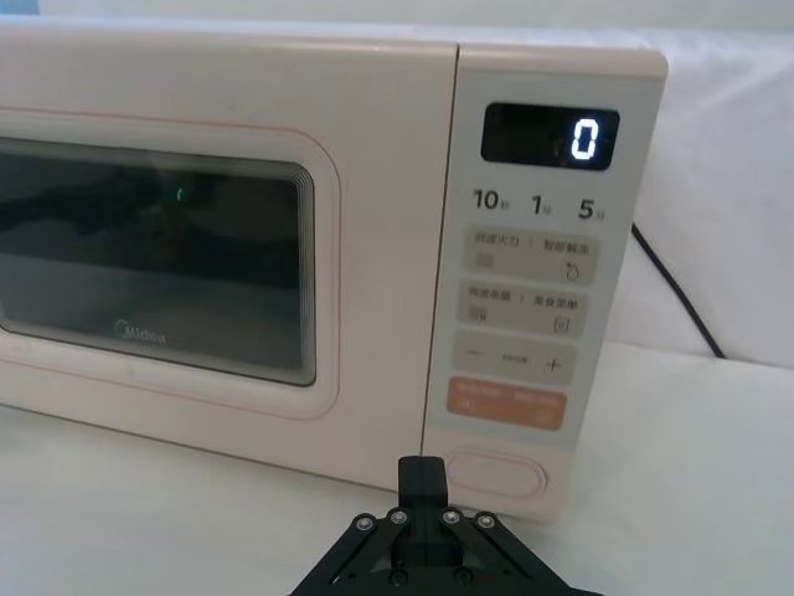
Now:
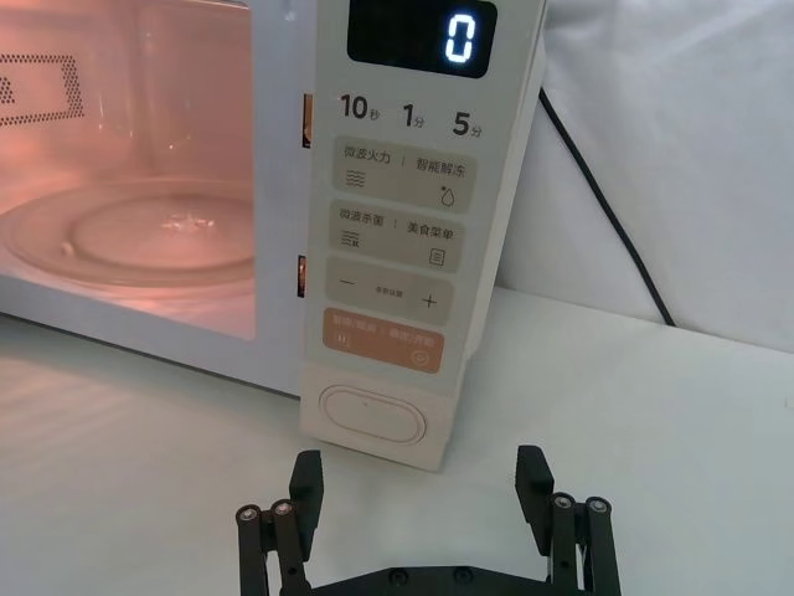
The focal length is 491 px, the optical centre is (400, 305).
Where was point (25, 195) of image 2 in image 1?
hidden
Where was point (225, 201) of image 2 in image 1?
hidden
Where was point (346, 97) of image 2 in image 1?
[479, 192]
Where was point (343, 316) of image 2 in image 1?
[468, 383]
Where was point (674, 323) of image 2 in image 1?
[723, 355]
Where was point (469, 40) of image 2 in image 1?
[593, 140]
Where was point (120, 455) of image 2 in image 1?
[251, 531]
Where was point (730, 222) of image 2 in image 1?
[771, 258]
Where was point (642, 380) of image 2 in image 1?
[712, 416]
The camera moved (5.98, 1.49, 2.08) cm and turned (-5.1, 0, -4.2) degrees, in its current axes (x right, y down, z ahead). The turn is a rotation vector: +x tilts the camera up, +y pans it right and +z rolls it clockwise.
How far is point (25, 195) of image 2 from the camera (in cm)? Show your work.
Same point in image 1: hidden, so can't triangulate
Estimated depth ≈ 44.8 cm
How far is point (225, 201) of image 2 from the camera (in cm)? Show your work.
Same point in image 1: hidden, so can't triangulate
Estimated depth ≈ 49.6 cm
